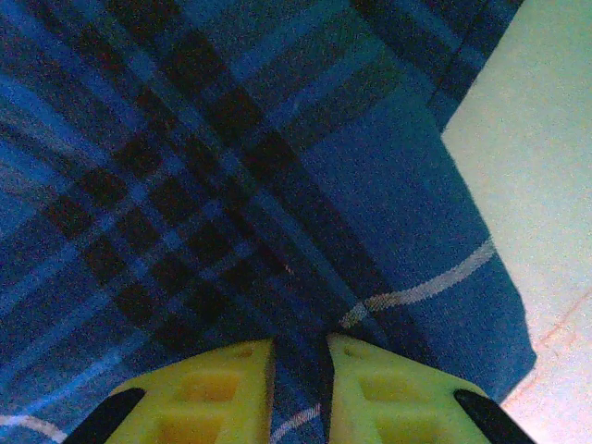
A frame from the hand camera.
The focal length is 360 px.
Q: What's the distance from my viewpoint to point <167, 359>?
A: 78 mm
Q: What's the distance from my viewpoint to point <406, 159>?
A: 70 mm
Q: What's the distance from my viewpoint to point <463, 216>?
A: 77 mm
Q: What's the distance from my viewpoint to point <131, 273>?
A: 72 mm
